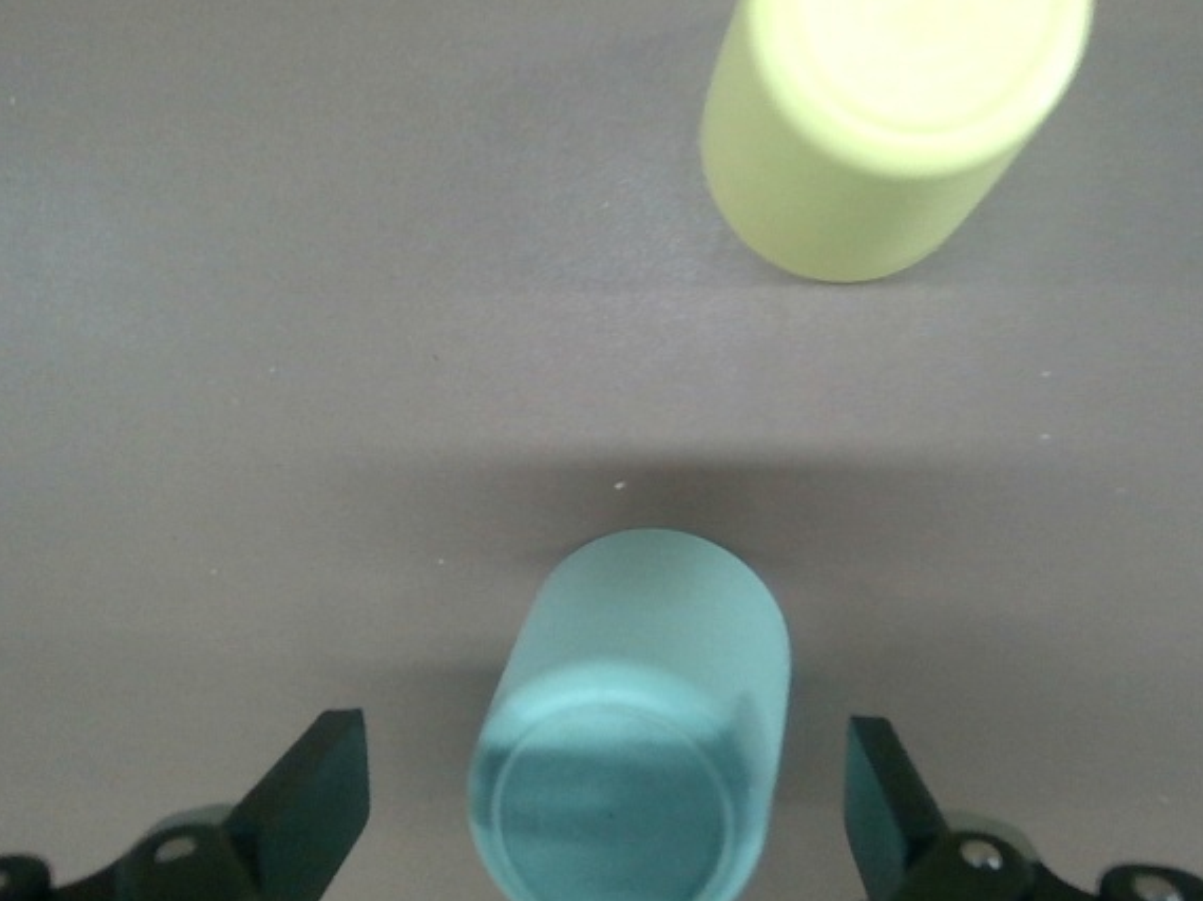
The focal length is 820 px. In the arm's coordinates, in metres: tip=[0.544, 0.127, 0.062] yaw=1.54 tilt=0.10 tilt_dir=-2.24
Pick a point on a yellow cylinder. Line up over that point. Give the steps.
Yellow cylinder: at (895, 62)
Where the gripper would land: (614, 737)
Offset right in the image ≈ 0.052 m
Offset up in the image ≈ 0.123 m
Image right, in the arm's axes = (cos(yaw), sin(yaw)) = (cos(1.54), sin(1.54)) = (0.031, 1.000)
Image up, in the arm's axes = (-sin(yaw), cos(yaw)) = (-1.000, 0.031)
Move = offset right × image right + offset up × image up = 0.052 × (0.031, 1.000) + 0.123 × (-1.000, 0.031) = (-0.121, 0.056) m
Goal = tip + move = (0.544, 0.127) + (-0.121, 0.056) = (0.423, 0.183) m
Length of the move = √((-0.121)² + 0.056²) = 0.133 m
Already lined up (within 0.02 m)? 0.133 ≥ 0.02, so no
